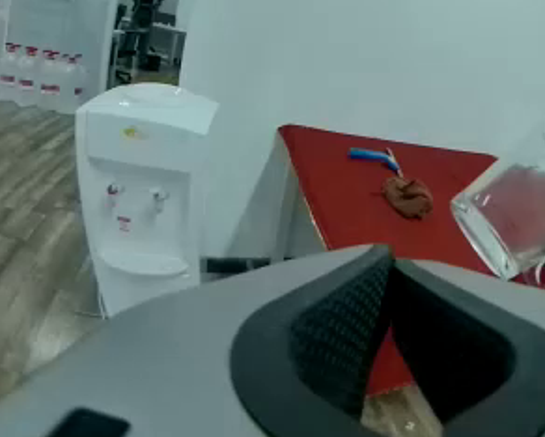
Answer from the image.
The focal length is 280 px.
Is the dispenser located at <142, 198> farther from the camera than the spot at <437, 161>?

No.

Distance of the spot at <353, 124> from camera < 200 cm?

Yes.

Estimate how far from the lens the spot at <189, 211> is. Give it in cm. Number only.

75.6

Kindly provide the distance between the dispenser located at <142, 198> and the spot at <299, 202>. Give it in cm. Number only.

64.7

